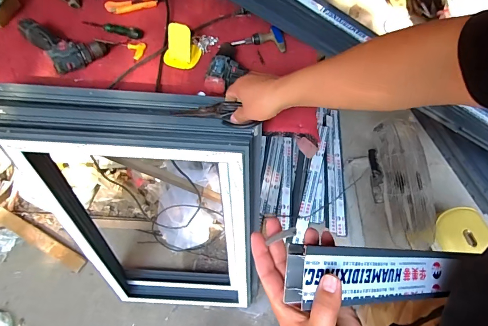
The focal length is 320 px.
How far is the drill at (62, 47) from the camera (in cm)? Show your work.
Edges: (17, 24), (109, 52)
Actual size ~ 25.1 cm
Apparent size = sqrt((109 - 17)**2 + (52 - 24)**2) = 96 px
Depth = focal length * actual size / apparent size = 320 * 25.1 / 96 = 83.7 cm
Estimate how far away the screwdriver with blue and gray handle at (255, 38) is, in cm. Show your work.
Edges: (230, 42), (286, 49)
Actual size ~ 15.3 cm
Apparent size = sqrt((286 - 230)**2 + (49 - 42)**2) = 56 px
Depth = focal length * actual size / apparent size = 320 * 15.3 / 56 = 87.4 cm
